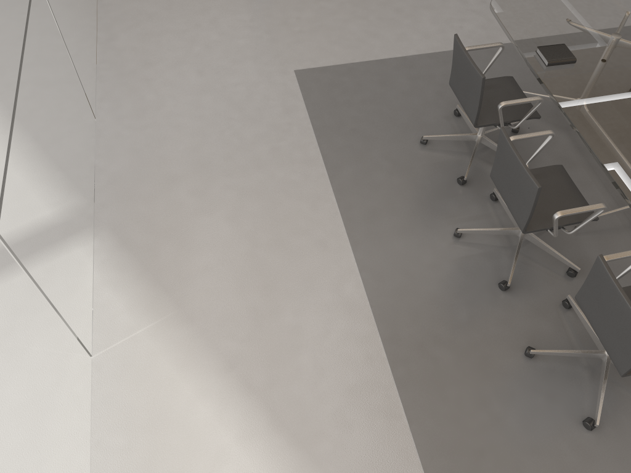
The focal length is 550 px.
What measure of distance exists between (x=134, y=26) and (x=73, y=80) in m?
1.40

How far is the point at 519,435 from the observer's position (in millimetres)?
2658

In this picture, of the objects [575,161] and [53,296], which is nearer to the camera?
[53,296]

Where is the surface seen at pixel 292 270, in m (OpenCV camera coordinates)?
(-0.14, 0.20, 3.21)

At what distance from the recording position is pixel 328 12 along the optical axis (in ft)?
15.7

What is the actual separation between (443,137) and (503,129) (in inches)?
39.2

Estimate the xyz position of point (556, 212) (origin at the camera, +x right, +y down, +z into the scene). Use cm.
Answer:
(118, -12, 267)

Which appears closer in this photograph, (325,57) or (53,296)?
(53,296)

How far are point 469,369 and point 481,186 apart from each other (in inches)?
51.5

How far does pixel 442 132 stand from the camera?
3.91m

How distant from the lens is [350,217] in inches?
135

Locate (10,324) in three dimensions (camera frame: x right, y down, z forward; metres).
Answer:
(-1.09, 0.31, 1.95)

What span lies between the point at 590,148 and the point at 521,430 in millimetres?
1476

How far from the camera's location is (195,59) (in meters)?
4.37

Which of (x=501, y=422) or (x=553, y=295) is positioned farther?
(x=553, y=295)

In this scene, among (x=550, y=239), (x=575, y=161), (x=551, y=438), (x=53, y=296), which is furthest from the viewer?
(x=575, y=161)

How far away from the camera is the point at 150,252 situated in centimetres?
326

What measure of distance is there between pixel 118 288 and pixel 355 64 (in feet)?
8.32

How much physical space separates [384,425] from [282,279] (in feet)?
3.25

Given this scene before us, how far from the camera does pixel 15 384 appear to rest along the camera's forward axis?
1908 millimetres

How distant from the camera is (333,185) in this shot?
3.60 m

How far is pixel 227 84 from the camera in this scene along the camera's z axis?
13.8 feet

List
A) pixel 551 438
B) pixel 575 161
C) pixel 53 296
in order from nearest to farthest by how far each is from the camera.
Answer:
pixel 53 296, pixel 551 438, pixel 575 161
